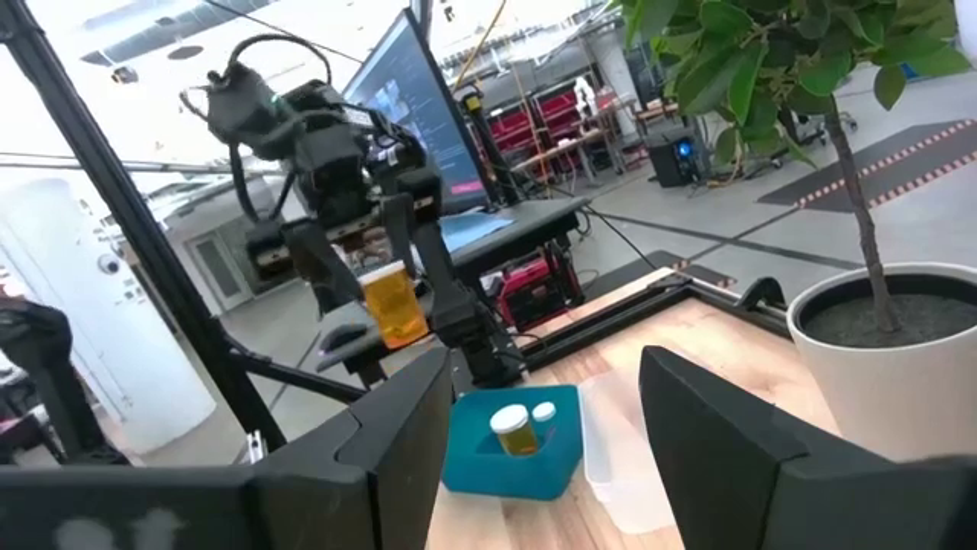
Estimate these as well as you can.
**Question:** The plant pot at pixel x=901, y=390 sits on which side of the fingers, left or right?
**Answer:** right

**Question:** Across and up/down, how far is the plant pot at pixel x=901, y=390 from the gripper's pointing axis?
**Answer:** right 26.8cm, down 13.3cm

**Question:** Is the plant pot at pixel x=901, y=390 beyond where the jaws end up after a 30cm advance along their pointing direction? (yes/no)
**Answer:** no

